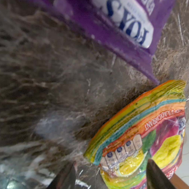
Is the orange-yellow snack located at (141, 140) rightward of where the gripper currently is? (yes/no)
Yes

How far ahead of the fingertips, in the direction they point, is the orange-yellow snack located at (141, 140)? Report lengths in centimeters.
1.5 centimeters

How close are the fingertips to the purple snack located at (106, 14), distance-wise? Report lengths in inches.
3.6 inches

